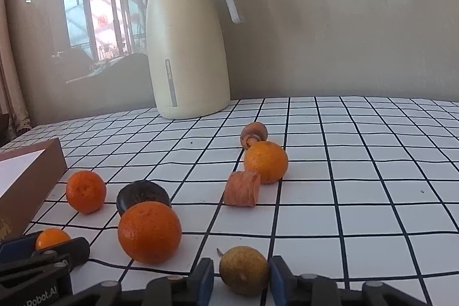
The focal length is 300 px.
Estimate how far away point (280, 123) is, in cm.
41.5
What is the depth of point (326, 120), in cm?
40.6
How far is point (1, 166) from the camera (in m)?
0.33
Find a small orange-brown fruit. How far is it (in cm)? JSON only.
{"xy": [149, 230], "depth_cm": 17.6}
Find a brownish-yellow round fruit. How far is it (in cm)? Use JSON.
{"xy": [243, 265], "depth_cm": 13.7}
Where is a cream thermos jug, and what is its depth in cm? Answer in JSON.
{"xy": [185, 45], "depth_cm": 42.0}
